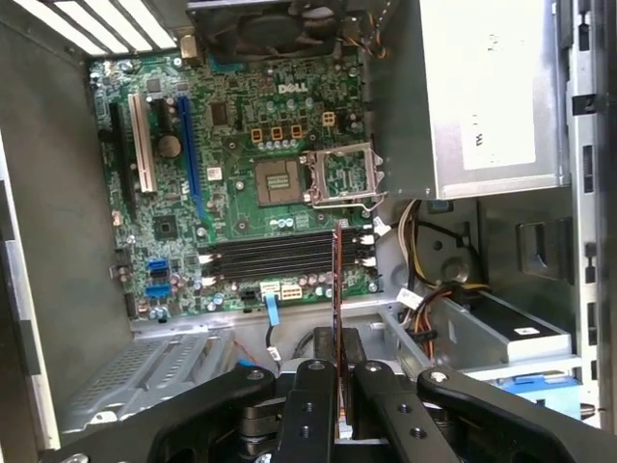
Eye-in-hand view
Prompt: Pick the farther one: the surface at (406, 34) or the surface at (128, 442). Reply in plain English.
Response: Of the two, the surface at (406, 34) and the surface at (128, 442), the farther is the surface at (406, 34).

Prompt: Pick the farther one: the surface at (254, 232) or the surface at (476, 76). Reply in plain English.
Response: Of the two, the surface at (254, 232) and the surface at (476, 76), the farther is the surface at (254, 232).

Prompt: Pick the farther one: the surface at (528, 159) or the surface at (503, 413). Reply in plain English.
Response: Of the two, the surface at (528, 159) and the surface at (503, 413), the farther is the surface at (528, 159).

Prompt: What's the z-distance of the surface at (578, 264) from the camera? Reply in plain English.
Response: The camera is separated from the surface at (578, 264) by 22.4 cm.

Prompt: how far the surface at (406, 34) from the surface at (476, 76)
Reply in plain English.
Response: Measured point to point, the surface at (406, 34) and the surface at (476, 76) are 5.6 cm apart.

